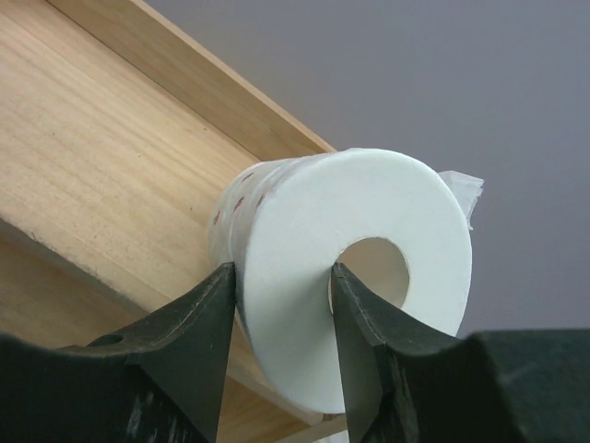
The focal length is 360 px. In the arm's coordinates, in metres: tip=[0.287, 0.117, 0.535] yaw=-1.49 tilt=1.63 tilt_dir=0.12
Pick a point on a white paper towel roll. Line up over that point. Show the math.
White paper towel roll: pixel (286, 219)
Spot straight below the gripper: (282, 271)
Gap right in the image ≈ -0.012 m
Gap up in the image ≈ 0.006 m
Image right, in the arm's axes = (cos(yaw), sin(yaw)) = (cos(-1.49), sin(-1.49)) = (0.081, -0.997)
Image up, in the arm's axes = (-sin(yaw), cos(yaw)) = (0.997, 0.081)
Move = gap right · image right + gap up · image up = -0.012 · (0.081, -0.997) + 0.006 · (0.997, 0.081) = (0.005, 0.012) m
Goal = tip + move = (0.287, 0.117) + (0.005, 0.012) = (0.292, 0.129) m
Distance to move = √(0.005² + 0.012²) = 0.013 m
Lined up before the move (within 0.02 m)? 0.013 < 0.02, so yes
